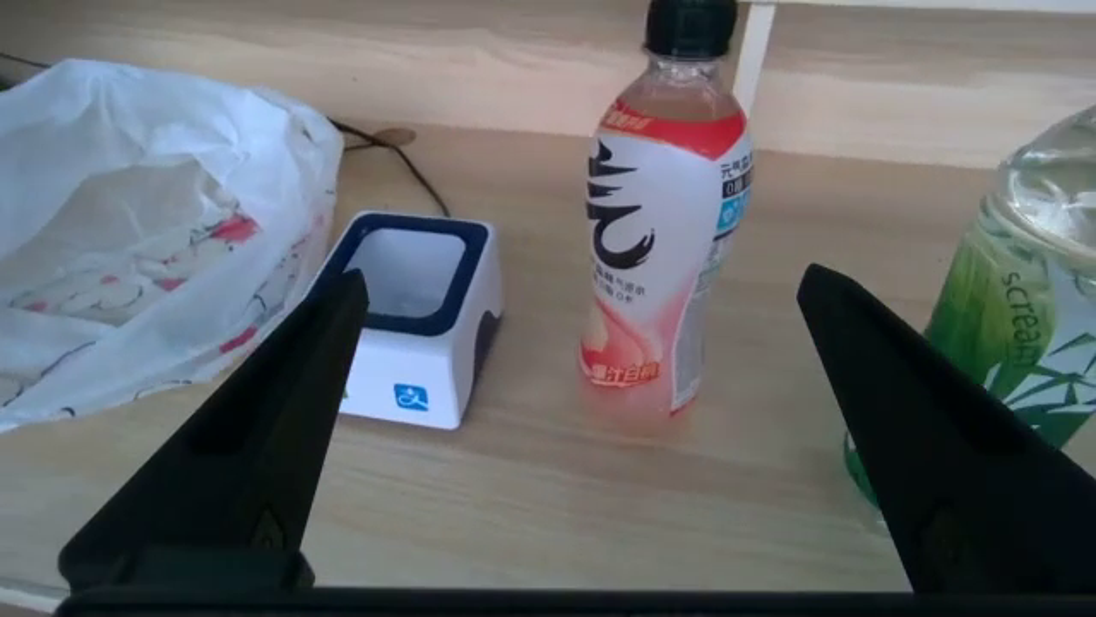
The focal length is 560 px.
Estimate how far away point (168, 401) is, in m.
0.32
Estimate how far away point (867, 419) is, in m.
0.10
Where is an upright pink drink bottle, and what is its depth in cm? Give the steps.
Location: (668, 223)
Endpoints: (588, 195), (743, 210)
Size in pixels = √((743 − 588)² + (210 − 195)²) = 156 px
Real size ≈ 6.0 cm
Distance from the camera = focal length × real size ÷ size in pixels = 560 × 6.0 ÷ 156 = 21.5 cm
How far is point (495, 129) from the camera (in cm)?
60.6
